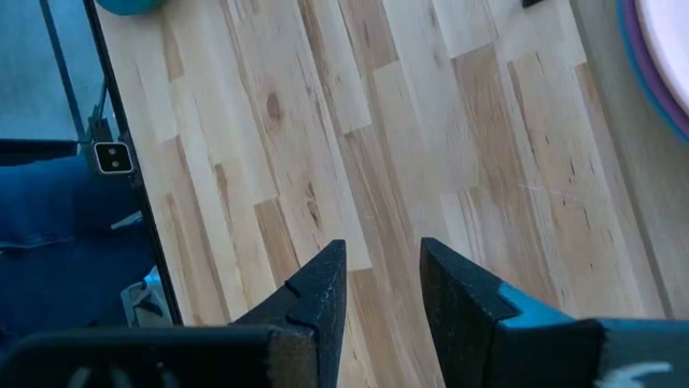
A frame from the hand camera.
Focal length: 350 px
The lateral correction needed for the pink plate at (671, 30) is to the right.
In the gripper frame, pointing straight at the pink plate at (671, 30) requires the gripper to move up.
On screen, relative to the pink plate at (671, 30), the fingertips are lower.
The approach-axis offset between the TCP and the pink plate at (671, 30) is 6.7cm.
